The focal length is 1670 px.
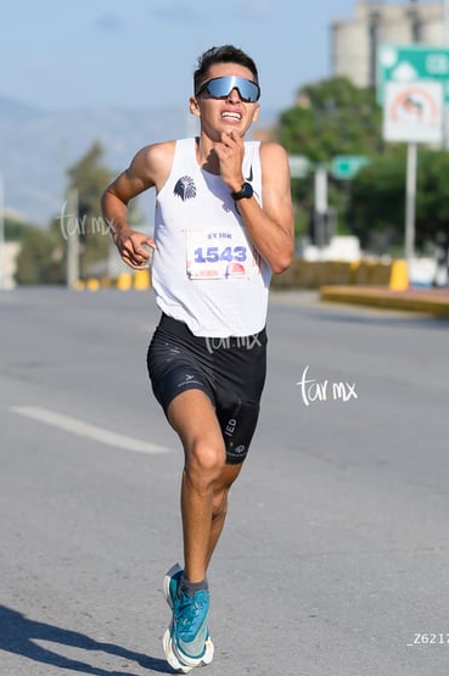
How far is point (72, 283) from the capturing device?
64.8 meters

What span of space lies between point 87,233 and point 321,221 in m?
39.5

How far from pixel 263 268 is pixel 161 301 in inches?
14.0

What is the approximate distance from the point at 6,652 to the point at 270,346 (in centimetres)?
1440

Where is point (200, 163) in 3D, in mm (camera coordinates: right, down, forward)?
(-80, -569, 5448)

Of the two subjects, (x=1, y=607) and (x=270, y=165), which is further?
(x=1, y=607)

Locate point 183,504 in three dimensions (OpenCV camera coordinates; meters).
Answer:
(-0.13, 0.53, 5.33)

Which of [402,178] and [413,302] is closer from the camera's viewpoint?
[413,302]

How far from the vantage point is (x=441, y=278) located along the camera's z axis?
204ft

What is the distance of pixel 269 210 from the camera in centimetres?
538

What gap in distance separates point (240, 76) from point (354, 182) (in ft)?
213

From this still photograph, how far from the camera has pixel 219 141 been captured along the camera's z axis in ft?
17.8

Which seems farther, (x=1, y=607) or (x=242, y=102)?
(x=1, y=607)

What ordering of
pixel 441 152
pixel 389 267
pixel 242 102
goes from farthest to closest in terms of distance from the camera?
pixel 441 152, pixel 389 267, pixel 242 102

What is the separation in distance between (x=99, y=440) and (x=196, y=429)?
254 inches

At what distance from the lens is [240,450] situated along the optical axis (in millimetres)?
5555

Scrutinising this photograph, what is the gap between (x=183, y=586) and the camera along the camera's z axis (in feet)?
17.4

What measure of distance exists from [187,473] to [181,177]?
96 cm

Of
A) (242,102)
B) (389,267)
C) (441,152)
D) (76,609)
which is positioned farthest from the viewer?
(441,152)

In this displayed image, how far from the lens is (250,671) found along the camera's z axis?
548 centimetres

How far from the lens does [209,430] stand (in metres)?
5.27

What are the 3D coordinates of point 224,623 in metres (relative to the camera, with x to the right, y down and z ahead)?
(0.00, 1.06, 6.23)

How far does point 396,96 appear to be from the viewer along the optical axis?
3944 centimetres
